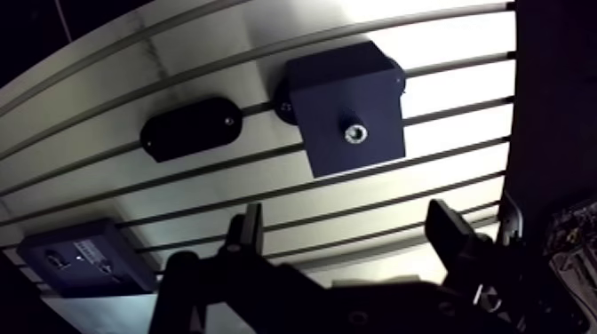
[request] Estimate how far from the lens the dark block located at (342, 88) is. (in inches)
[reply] Around 8.6 inches.
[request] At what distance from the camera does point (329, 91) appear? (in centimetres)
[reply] Around 22.1 centimetres.
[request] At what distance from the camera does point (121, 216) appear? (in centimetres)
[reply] Around 38.6 centimetres.
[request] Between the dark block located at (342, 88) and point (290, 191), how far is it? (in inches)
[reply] Around 6.7 inches.
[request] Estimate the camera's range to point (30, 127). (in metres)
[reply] Around 0.305 metres.
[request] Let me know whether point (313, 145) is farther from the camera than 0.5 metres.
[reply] No.
